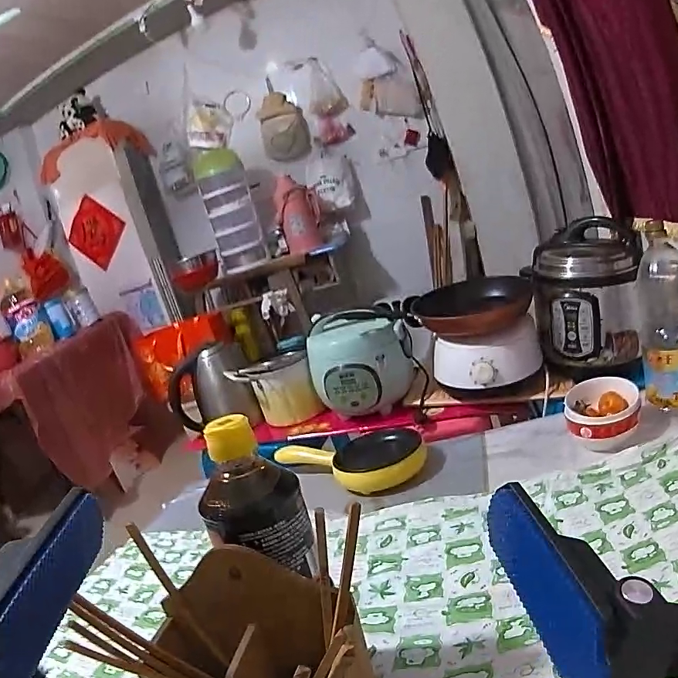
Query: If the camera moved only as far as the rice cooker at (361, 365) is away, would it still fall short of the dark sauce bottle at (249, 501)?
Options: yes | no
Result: no
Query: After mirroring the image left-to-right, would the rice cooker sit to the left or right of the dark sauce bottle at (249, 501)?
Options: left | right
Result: left
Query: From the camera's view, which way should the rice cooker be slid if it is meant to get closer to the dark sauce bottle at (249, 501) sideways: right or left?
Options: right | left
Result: left
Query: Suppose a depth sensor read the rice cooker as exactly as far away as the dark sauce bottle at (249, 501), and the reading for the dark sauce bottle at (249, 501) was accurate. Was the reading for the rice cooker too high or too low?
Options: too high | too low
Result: too low
